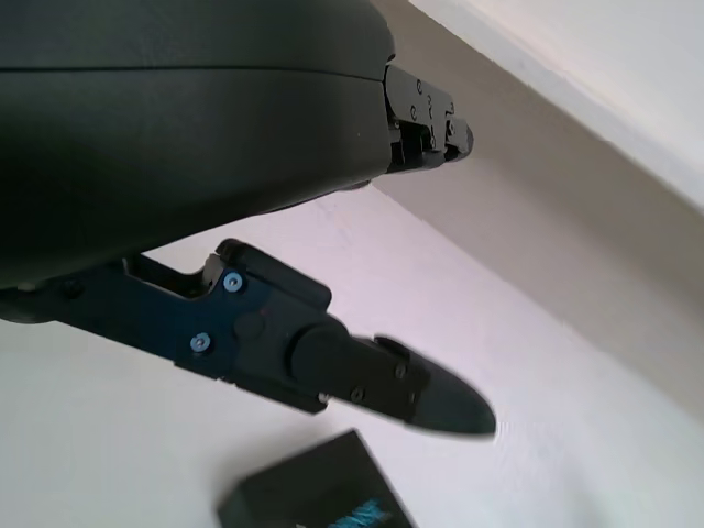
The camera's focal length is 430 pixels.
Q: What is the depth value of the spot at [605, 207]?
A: roughly 18.3 inches
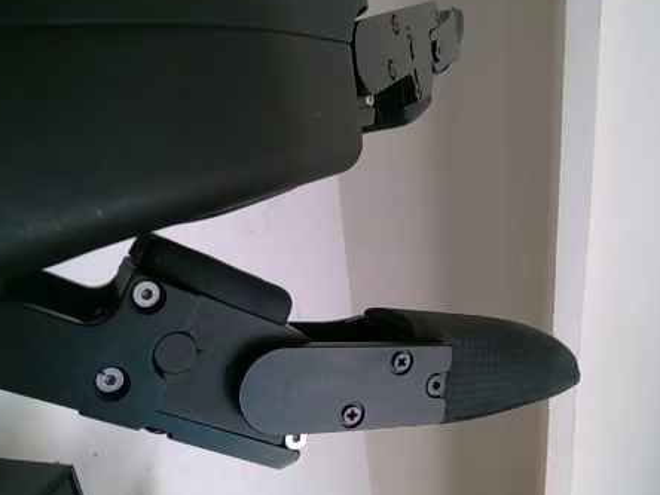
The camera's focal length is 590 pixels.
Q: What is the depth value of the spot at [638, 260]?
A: roughly 19.6 inches
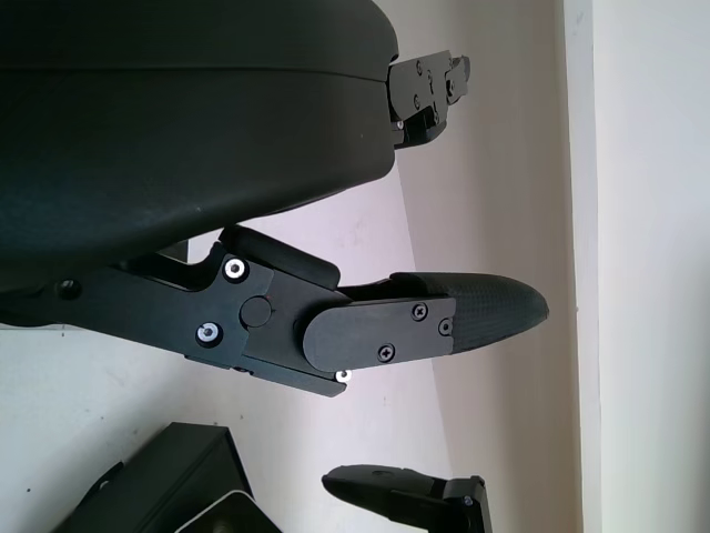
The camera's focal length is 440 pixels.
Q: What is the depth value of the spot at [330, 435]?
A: roughly 12.5 inches
